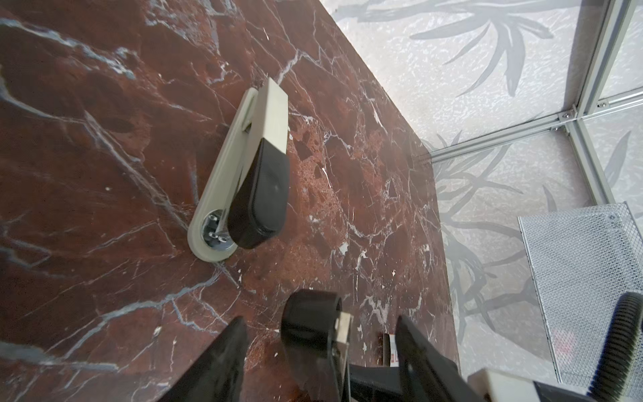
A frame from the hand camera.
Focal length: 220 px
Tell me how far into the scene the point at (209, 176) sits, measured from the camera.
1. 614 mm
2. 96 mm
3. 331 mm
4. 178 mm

4

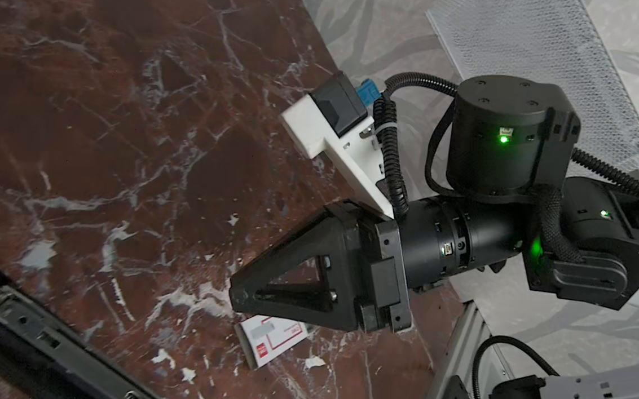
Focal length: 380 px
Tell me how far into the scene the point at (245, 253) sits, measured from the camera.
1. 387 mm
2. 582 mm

1

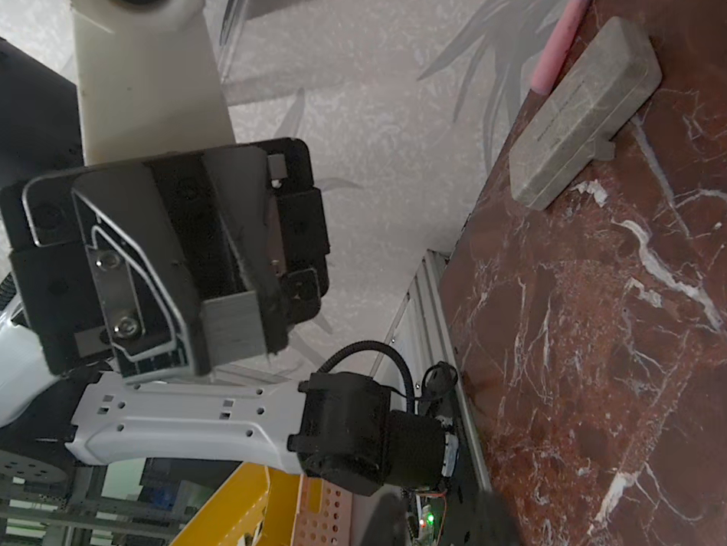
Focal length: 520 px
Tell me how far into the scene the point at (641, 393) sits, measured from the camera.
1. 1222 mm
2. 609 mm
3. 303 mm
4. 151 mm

3

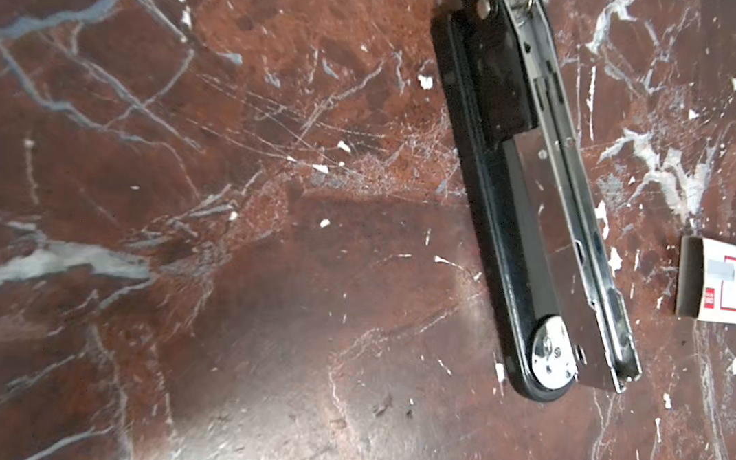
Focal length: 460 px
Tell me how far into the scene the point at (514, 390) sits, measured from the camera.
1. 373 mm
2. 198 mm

2

